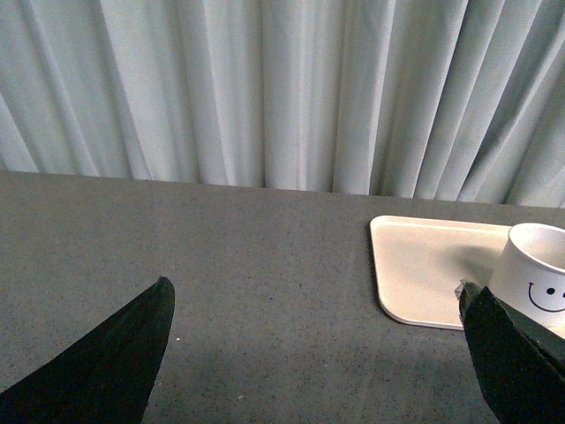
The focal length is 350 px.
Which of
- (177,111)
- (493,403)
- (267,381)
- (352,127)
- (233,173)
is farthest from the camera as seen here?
(233,173)

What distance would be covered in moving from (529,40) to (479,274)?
34.0cm

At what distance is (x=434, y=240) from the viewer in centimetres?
53.9

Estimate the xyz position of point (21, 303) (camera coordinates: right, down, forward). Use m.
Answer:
(-0.312, 0.103, 0.418)

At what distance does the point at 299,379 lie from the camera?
340 millimetres

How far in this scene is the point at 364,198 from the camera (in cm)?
66.6

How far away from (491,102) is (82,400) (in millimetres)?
634

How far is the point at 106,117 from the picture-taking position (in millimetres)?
651

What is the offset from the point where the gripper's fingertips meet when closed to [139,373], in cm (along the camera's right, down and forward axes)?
(-4.2, 1.5, -2.1)

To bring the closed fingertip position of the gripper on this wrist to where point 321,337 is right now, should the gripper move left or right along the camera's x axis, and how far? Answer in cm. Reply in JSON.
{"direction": "right", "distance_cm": 3.4}

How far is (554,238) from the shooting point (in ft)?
1.285

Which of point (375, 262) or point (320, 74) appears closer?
point (375, 262)

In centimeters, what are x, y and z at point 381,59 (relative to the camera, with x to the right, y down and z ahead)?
(15.0, -23.6, 52.4)

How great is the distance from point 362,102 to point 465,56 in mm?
157

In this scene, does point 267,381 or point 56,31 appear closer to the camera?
point 267,381

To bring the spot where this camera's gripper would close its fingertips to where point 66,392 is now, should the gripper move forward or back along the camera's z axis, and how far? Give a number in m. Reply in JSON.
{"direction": "back", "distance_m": 0.041}

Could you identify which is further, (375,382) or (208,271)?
(208,271)

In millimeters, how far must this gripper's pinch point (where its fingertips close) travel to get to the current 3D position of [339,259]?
406

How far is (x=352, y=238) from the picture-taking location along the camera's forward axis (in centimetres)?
54.7

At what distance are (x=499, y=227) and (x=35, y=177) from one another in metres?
0.883

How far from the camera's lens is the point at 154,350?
0.087m

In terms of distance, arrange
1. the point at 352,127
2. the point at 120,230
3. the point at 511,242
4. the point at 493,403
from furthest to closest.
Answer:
the point at 352,127
the point at 120,230
the point at 511,242
the point at 493,403

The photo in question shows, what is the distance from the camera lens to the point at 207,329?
15.32 inches

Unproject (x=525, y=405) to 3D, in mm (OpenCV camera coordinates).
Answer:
(53, 40, 75)

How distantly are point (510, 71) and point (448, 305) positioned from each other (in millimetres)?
359

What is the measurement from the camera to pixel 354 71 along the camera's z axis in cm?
55.0

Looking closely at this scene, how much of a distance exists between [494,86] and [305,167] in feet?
1.075
